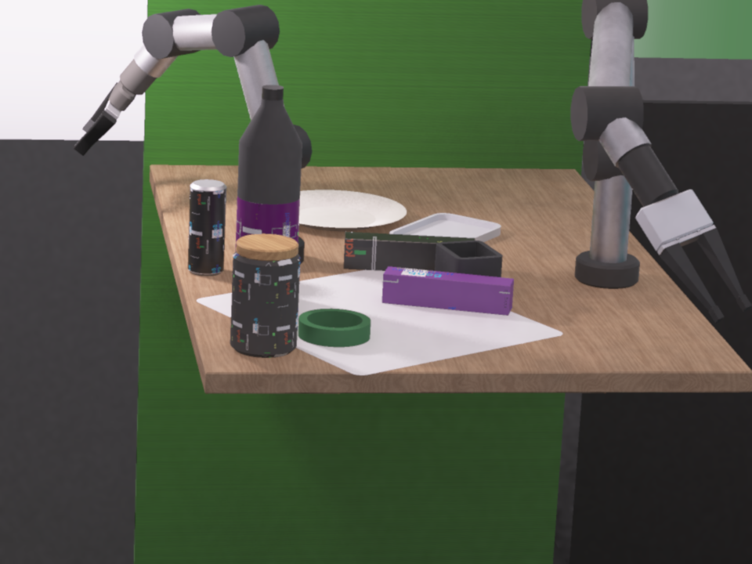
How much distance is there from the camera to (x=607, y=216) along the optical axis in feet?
12.68

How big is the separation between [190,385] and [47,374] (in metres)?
1.53

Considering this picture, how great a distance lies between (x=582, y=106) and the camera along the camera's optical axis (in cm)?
350.4

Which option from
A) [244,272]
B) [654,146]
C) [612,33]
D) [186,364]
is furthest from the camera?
[654,146]

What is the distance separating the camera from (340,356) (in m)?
3.51

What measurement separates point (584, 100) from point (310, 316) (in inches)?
18.86

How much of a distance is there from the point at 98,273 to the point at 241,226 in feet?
10.52

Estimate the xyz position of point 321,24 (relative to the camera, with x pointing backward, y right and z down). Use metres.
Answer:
(-4.424, -0.092, -0.433)

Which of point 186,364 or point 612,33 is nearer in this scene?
point 612,33

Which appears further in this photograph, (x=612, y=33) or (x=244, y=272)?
(x=612, y=33)

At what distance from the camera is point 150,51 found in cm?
404.4

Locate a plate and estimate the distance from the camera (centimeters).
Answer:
[346, 210], 421.5 centimeters

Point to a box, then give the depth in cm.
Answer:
[447, 291], 372.9 cm

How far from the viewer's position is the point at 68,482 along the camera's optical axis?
17.719 feet

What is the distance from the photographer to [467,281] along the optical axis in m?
3.72

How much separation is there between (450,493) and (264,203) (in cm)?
120.6

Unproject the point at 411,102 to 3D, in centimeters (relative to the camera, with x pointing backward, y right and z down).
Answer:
(-448.7, 6.1, -30.6)

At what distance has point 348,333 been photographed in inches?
139.61

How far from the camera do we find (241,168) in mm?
3654
